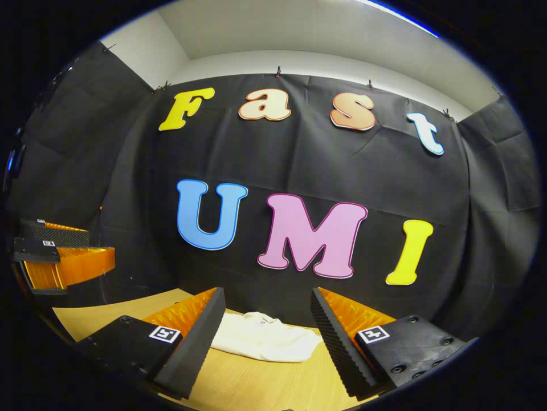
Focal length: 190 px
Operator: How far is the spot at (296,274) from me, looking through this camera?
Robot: 0.616 metres.
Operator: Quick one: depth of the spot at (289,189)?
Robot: 0.650 metres.
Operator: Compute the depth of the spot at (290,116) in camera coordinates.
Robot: 0.698 metres.
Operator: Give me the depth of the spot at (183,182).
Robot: 0.731 metres.
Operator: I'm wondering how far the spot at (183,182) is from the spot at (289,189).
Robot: 0.463 metres.
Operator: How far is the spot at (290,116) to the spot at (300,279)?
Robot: 0.746 metres.
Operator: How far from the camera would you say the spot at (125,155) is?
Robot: 0.645 metres.
